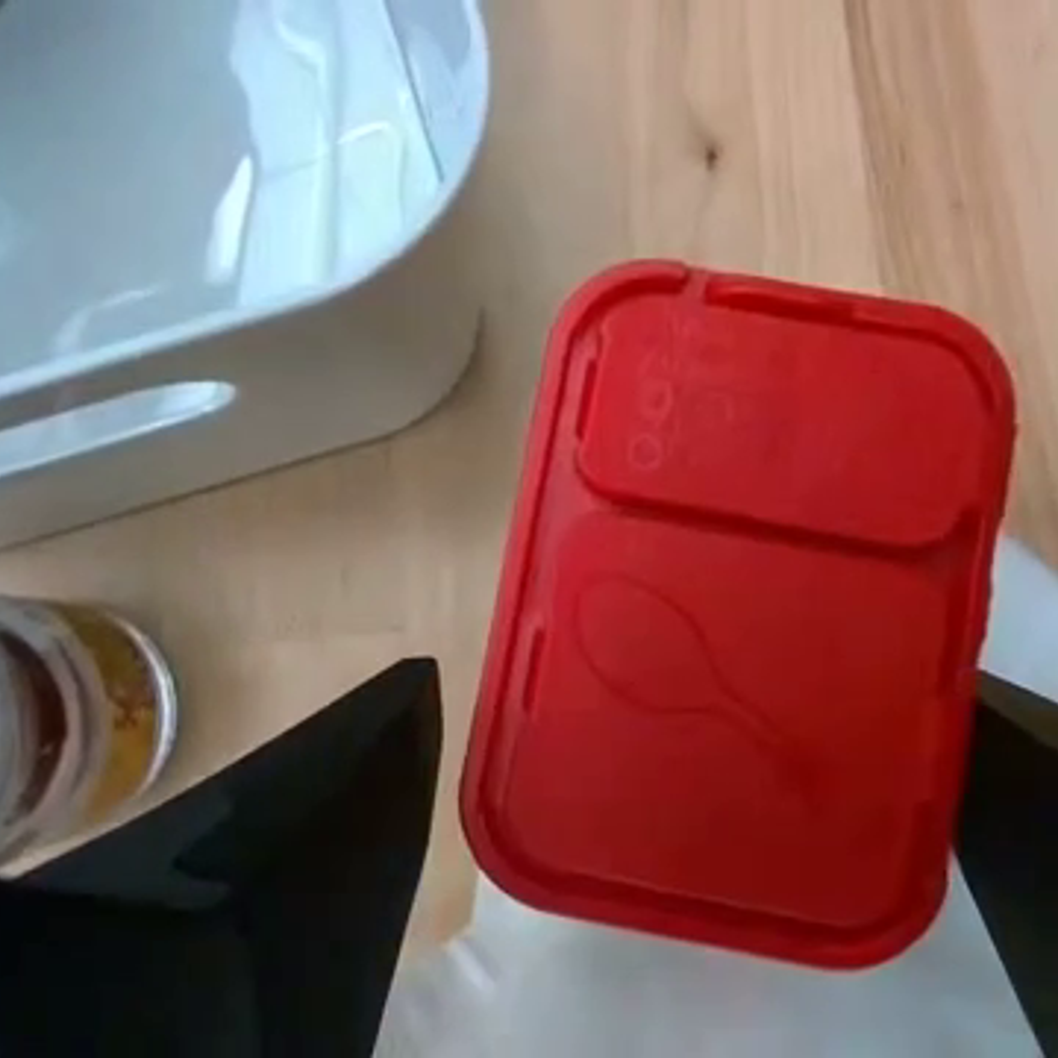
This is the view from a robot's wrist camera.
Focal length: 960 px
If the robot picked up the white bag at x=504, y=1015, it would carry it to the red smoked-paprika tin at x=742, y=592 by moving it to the right in the frame.
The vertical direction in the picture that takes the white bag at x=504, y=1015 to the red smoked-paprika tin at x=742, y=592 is up.
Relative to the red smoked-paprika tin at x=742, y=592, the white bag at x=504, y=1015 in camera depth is farther.
